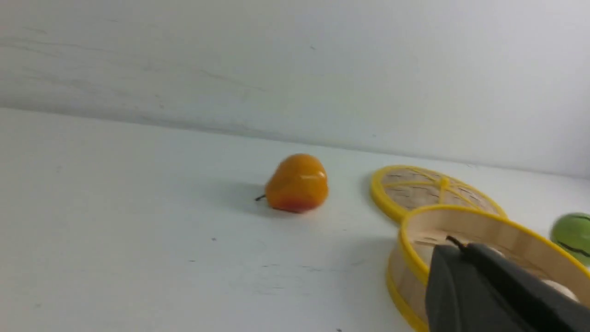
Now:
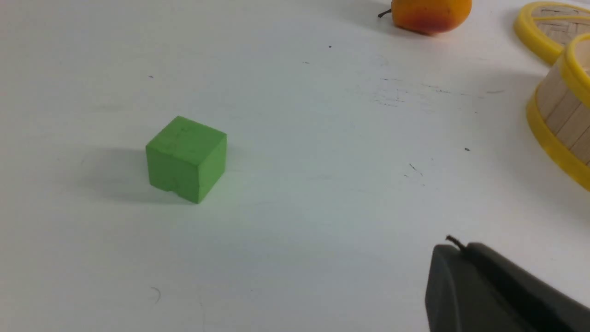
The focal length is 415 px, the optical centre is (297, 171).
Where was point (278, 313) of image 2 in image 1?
out of view
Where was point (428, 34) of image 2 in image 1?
[298, 212]
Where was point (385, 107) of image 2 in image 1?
[264, 297]
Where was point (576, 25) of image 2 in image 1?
[414, 189]
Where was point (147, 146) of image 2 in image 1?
out of view
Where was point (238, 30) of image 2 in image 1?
[124, 236]
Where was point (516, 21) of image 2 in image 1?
[370, 188]
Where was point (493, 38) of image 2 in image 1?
[354, 206]
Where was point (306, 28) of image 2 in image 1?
[191, 222]
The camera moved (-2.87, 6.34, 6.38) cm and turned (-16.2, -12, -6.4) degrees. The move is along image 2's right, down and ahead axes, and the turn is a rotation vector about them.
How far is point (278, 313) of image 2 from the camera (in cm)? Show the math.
Match in image 1: out of view, so can't triangulate
Estimated depth ≈ 21.6 cm
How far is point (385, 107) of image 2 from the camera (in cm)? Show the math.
Match in image 1: (264, 297)
Lens distortion: small
Without the rotation = (264, 297) rotated by (16.2, 12, 6.4) degrees = (344, 177)
Disparity in y = 177 - 107 = 70 px
Pixels from centre = 177 - 171 = 6 px
Depth = (focal length × move down - pixels from centre × move ahead) / disparity = (415 × 6.34 - 6 × 6.38) / 70 = (2631.1 - 38.28) / 70 = 2592.82 / 70 = 37.0 cm
